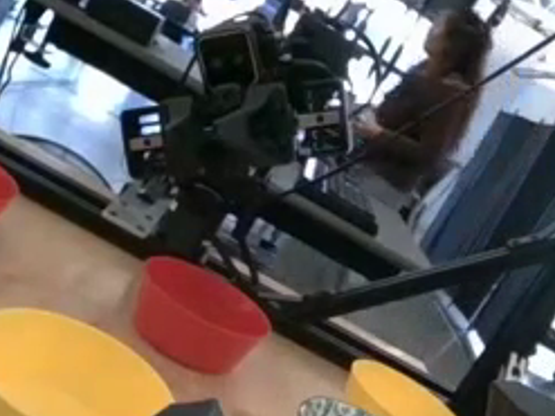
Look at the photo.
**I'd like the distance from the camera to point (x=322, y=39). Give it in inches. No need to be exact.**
Roughly 24 inches from the viewpoint.

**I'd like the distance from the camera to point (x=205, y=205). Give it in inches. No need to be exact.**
Roughly 30 inches from the viewpoint.

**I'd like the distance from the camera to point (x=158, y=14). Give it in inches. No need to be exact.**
Roughly 47 inches from the viewpoint.

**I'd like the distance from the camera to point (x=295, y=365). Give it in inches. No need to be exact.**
Roughly 27 inches from the viewpoint.

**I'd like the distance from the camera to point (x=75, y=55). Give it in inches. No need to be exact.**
Roughly 45 inches from the viewpoint.

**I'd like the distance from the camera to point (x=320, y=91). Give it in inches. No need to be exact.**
Roughly 22 inches from the viewpoint.

